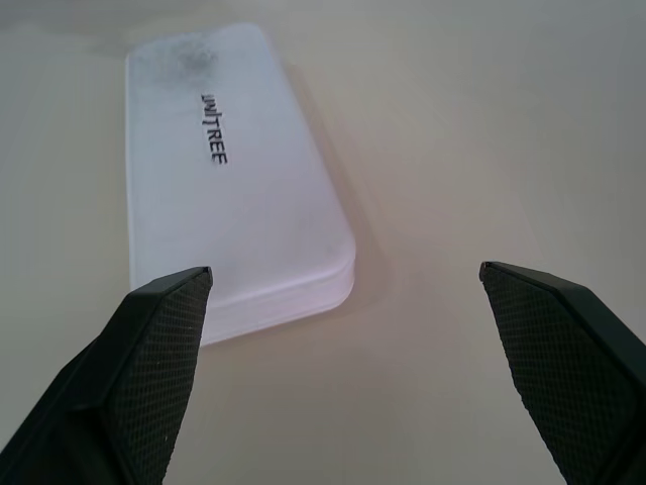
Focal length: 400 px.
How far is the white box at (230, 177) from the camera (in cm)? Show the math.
Physical size ≈ 7.5 cm
Edges: (128, 207), (318, 153)
Size in pixels = sqrt((318 - 128)^2 + (207 - 153)^2) = 198 px
Depth = focal length * physical size / size in pixels = 400 * 7.5 / 198 = 15.2 cm
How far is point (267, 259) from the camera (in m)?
0.13
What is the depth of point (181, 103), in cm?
17.7
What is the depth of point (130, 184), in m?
0.15
